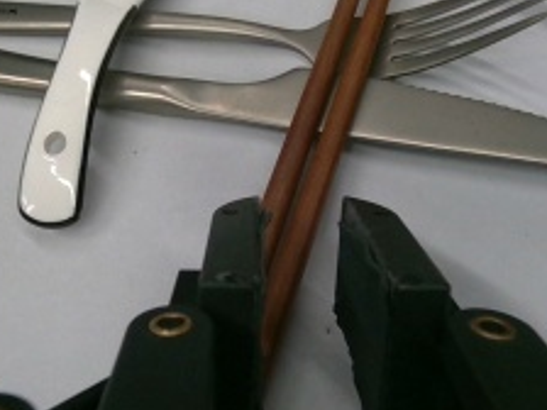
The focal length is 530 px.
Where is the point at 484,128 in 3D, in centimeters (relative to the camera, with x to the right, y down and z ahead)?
(5.3, -1.9, 13.6)

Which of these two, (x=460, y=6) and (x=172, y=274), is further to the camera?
(x=460, y=6)

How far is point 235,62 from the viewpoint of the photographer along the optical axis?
0.16 meters

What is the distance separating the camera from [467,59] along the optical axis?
149 mm

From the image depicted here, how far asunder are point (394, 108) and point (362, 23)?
2.7 cm

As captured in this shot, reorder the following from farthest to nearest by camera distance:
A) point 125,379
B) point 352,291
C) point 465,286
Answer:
point 465,286 → point 352,291 → point 125,379

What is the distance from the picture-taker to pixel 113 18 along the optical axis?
14.9 centimetres

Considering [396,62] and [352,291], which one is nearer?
[352,291]

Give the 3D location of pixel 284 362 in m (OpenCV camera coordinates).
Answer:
(0.002, 0.035, 0.119)

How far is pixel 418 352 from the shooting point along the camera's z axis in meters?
0.07

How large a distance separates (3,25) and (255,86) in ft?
0.29

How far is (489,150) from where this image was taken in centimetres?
13.3

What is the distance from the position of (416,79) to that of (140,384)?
119 millimetres

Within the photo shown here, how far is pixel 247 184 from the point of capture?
139 millimetres

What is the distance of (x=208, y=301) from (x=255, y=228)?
0.02 m

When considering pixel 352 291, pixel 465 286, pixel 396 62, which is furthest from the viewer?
pixel 396 62

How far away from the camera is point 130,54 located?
16.0cm

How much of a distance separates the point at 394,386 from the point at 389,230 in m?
0.03

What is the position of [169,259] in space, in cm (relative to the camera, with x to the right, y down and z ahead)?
(-2.6, 1.4, 13.2)

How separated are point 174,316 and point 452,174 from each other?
3.49 inches

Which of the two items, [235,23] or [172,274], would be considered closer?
[172,274]

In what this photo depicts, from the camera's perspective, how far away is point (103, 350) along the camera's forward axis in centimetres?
12.3

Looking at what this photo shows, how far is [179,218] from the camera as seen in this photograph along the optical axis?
13.7cm
